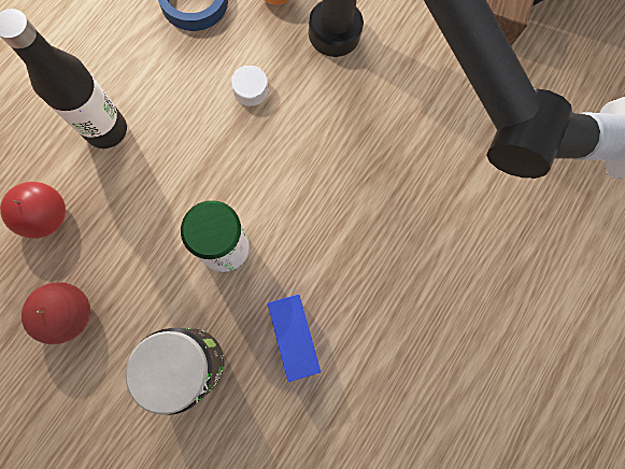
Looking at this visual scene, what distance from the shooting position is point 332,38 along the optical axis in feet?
2.154

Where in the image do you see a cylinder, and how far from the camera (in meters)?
(250, 85), 0.646 meters

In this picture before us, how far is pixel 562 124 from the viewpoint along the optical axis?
44.1 cm

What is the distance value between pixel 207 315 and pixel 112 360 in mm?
129

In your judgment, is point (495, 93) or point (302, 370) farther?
point (302, 370)

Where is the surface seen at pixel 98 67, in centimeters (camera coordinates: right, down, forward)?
(-30.9, -24.1, 66.7)

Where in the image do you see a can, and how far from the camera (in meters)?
(215, 236), 0.504 meters

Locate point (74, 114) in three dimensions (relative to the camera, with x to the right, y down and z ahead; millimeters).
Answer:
(-278, -140, 541)

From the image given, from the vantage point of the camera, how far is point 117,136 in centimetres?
63.1

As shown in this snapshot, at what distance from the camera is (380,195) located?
0.651 meters

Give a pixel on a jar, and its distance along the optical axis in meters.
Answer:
[173,370], 0.473 meters

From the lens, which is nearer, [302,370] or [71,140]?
[302,370]

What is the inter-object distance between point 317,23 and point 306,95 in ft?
0.330

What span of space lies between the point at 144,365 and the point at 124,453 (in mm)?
176

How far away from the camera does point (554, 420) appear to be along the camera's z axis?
604 millimetres

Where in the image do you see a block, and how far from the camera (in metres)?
(294, 338), 0.559 metres

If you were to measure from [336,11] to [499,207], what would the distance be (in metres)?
0.346

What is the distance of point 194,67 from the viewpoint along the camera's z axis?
67.5 cm

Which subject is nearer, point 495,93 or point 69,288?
point 495,93

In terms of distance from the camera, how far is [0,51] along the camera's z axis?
2.177ft

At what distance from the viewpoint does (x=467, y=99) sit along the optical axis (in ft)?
2.255
